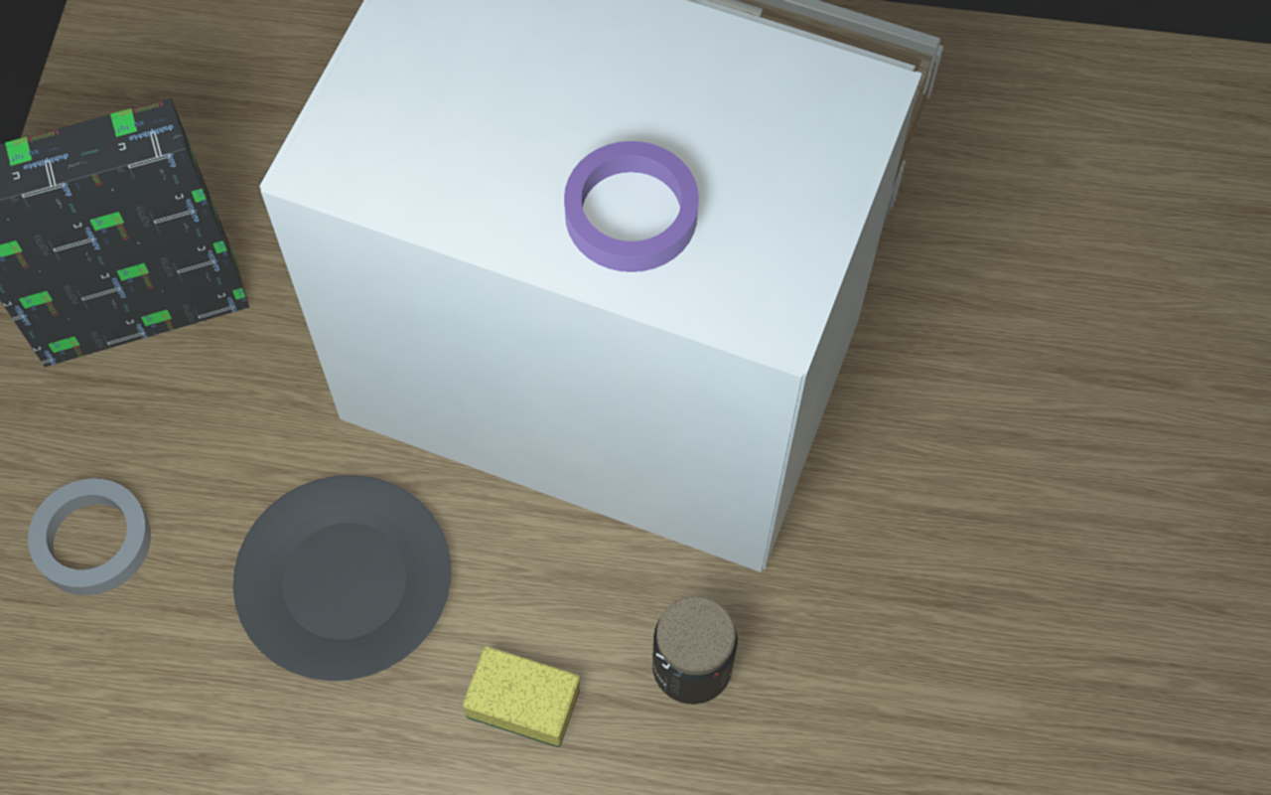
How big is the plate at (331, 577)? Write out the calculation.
Actual span: about 20.3 cm
Edges: (233, 577), (450, 577)
Apparent span = 450 - 233 = 217 px
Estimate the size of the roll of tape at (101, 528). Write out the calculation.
Actual span: about 10.8 cm
Edges: (40, 570), (139, 503)
Apparent span = sqrt((139 - 40)^2 + (570 - 503)^2) = 120 px
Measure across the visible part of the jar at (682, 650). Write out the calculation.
Actual span: about 7.3 cm
Edges: (652, 650), (736, 650)
Apparent span = 736 - 652 = 84 px
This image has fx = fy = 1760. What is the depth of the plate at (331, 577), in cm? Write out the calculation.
Depth = focal length * actual span / apparent span = 1760 * 20.3 / 217 = 164.6 cm
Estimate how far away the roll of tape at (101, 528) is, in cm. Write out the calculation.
Depth = focal length * actual span / apparent span = 1760 * 10.8 / 120 = 158.4 cm
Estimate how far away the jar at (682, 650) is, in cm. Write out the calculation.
Depth = focal length * actual span / apparent span = 1760 * 7.3 / 84 = 153.0 cm
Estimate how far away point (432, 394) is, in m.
1.594
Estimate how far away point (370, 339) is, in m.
1.537
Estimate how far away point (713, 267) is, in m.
1.335
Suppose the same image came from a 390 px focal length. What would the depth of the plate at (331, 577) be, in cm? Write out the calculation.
Depth = focal length * actual span / apparent span = 390 * 20.3 / 217 = 36.5 cm
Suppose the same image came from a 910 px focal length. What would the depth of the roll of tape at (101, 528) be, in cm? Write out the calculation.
Depth = focal length * actual span / apparent span = 910 * 10.8 / 120 = 81.9 cm
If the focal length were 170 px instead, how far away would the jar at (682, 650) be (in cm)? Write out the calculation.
Depth = focal length * actual span / apparent span = 170 * 7.3 / 84 = 14.8 cm
